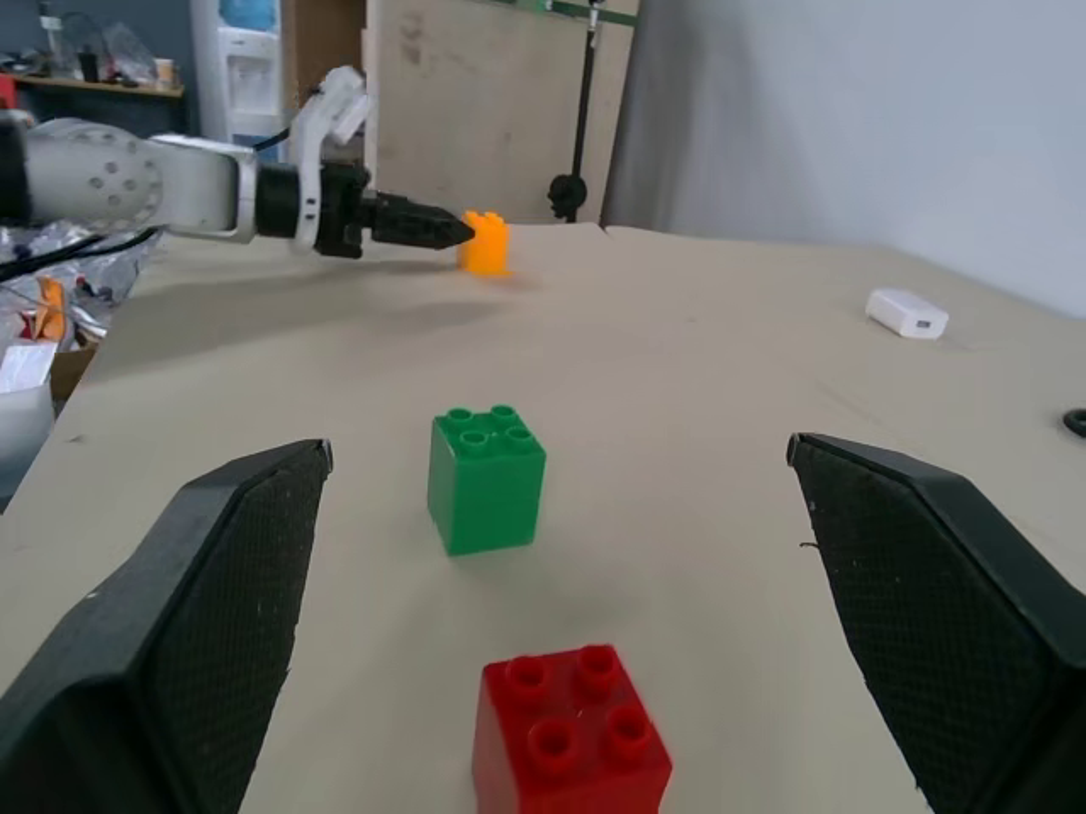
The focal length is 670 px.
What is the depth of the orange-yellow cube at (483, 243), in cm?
50.0
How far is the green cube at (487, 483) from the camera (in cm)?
23.8
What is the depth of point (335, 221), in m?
0.431
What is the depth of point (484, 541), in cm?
23.3
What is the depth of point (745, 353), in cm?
43.8
